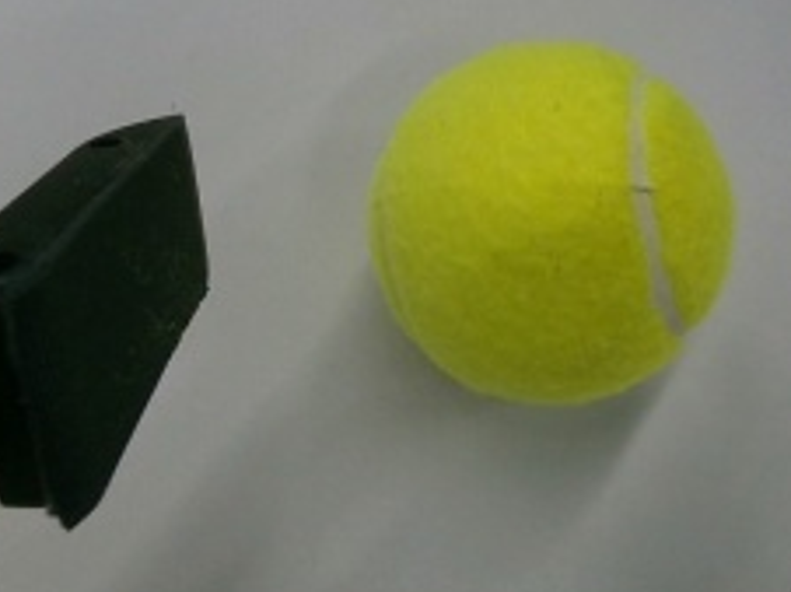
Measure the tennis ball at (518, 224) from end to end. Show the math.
Real span: about 6.2 cm
Edges: (369, 224), (733, 224)
Apparent span = 733 - 369 = 364 px
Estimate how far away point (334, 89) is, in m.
0.19
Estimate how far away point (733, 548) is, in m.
0.15
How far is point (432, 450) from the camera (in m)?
0.15
